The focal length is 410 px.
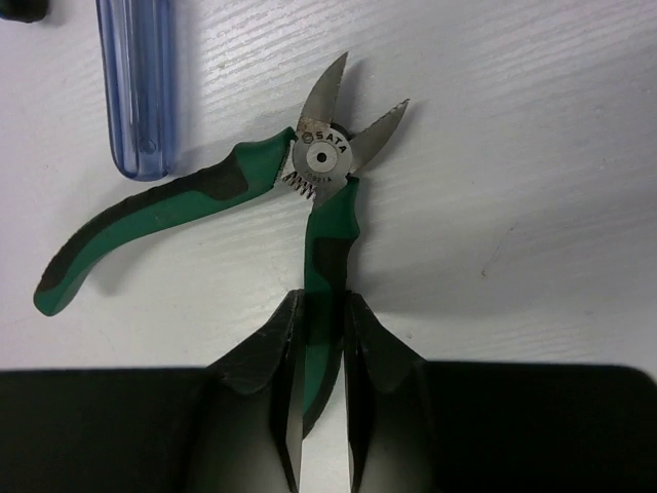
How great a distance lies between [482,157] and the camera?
122 millimetres

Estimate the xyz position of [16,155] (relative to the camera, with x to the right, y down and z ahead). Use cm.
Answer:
(-12.4, -3.6, 16.1)

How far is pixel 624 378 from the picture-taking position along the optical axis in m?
0.033

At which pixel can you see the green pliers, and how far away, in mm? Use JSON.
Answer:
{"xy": [320, 164], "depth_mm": 123}

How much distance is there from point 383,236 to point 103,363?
151mm

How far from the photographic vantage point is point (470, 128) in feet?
0.393

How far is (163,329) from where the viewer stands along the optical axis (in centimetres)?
17.6

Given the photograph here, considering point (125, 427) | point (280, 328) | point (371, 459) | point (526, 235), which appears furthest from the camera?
point (526, 235)

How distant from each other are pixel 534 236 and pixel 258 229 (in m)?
0.093

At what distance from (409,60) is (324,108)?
2.8cm

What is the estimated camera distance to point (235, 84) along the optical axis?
131 mm

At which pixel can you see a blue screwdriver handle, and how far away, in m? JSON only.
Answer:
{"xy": [139, 92], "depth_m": 0.126}

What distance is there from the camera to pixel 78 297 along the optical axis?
0.182 metres

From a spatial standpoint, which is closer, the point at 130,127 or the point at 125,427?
the point at 125,427

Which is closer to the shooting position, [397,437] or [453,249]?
[397,437]

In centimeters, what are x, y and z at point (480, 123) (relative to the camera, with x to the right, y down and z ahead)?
(4.6, -3.6, 11.9)

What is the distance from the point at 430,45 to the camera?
0.114m

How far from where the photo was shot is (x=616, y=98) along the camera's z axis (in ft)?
0.357
